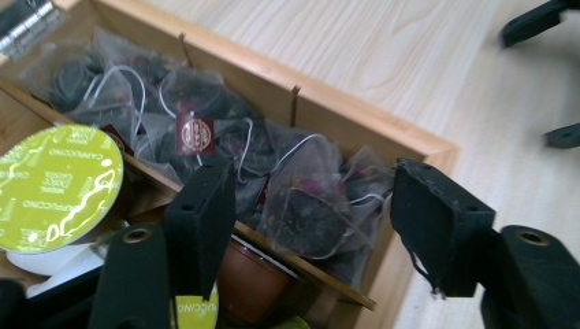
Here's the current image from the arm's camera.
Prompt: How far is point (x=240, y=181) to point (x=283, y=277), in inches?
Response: About 2.4 inches.

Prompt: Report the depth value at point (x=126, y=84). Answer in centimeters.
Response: About 15.8 centimeters.

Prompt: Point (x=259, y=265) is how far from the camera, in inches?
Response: About 5.0 inches.

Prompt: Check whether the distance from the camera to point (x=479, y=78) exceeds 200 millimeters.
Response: Yes.

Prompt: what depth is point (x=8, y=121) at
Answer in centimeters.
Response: About 16.5 centimeters.

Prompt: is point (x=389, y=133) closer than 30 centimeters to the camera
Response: Yes.

